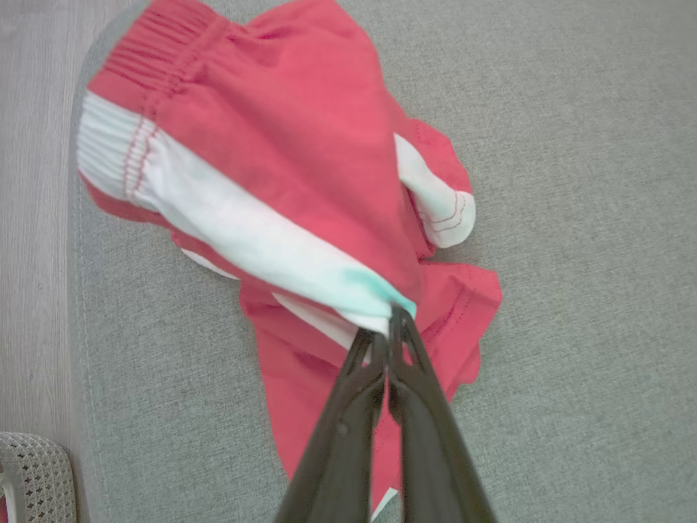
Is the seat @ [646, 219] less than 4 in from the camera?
no
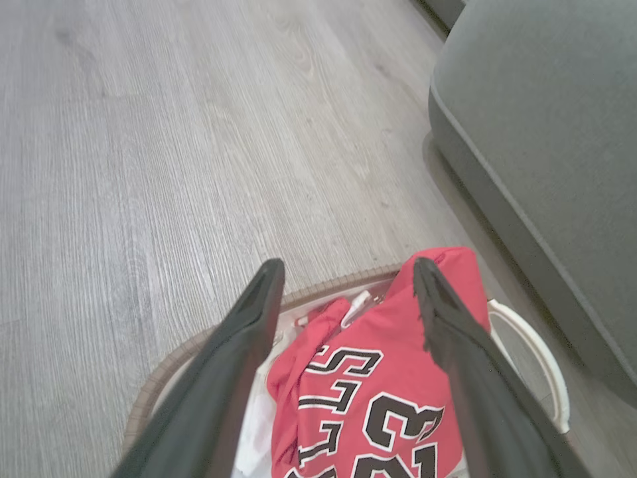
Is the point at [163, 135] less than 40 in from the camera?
yes
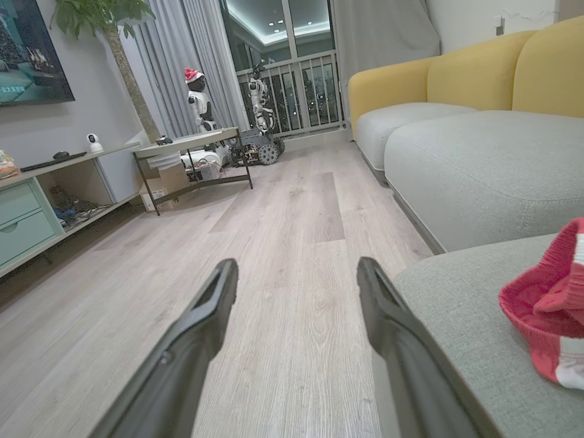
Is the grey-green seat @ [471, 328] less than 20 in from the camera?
yes
